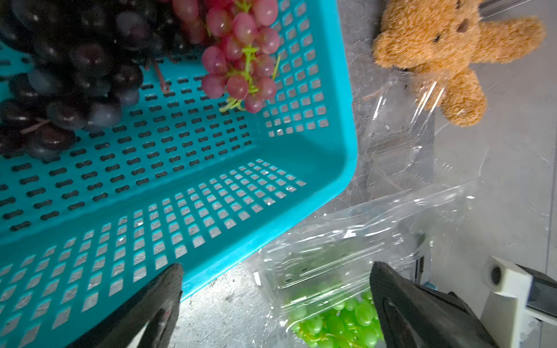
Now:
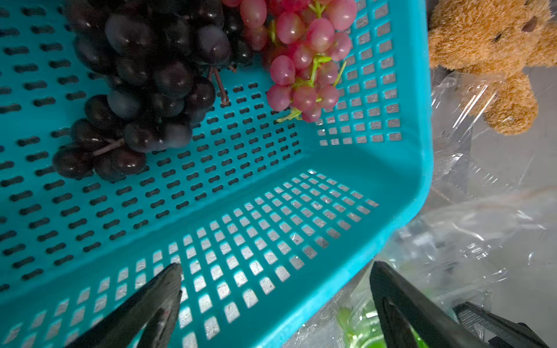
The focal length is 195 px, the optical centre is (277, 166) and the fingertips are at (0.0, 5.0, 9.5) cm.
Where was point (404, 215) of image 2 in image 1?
[327, 192]
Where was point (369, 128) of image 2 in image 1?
[304, 117]
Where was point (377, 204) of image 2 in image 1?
[305, 183]
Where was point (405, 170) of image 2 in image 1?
[333, 153]
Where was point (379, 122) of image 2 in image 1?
[311, 111]
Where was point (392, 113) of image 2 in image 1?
[319, 101]
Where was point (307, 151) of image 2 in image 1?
[257, 142]
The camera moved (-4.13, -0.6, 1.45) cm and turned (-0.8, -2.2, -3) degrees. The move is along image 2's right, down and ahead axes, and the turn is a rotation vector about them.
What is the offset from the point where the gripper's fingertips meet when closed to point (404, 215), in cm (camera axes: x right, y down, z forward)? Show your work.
Same point in image 1: (327, 192)
Lens distortion: small
With the camera's turn undone = (327, 192) rotated by (0.8, 2.2, 3) degrees = (334, 192)
Disparity in x = 334 − 404 = -70 px
Pixels from centre = 334 − 277 = 57 px
Depth = (focal length × move right − pixels from centre × move ahead) / disparity = (195 × (-4.13) − 57 × 1.45) / (-70) = (-805.35 − 82.65) / (-70) = -888 / (-70) = 12.7 cm
Right of the camera ≈ 8.3 cm
Down from the camera ≈ 3.0 cm
From the fingertips = (right, down, depth) − fingertips = (8.3, 3.0, 12.7) − (0.0, 5.0, 9.5) = (8.3, -2.0, 3.2) cm
Between the fingers? no
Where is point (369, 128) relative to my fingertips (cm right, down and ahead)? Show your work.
Same point in image 1: (304, 117)
Lens distortion: small
With the camera's turn undone = (304, 117) rotated by (0.8, 2.2, 3) degrees = (314, 115)
Disparity in x = 314 − 369 = -55 px
Pixels from centre = 314 − 277 = 37 px
Depth = (focal length × move right − pixels from centre × move ahead) / disparity = (195 × (-4.13) − 37 × 1.45) / (-55) = (-805.35 − 53.65) / (-55) = -859 / (-55) = 15.6 cm
Right of the camera ≈ 7.3 cm
Down from the camera ≈ -2.9 cm
From the fingertips = (right, down, depth) − fingertips = (7.3, -2.9, 15.6) − (0.0, 5.0, 9.5) = (7.3, -7.9, 6.1) cm
Between the fingers? no
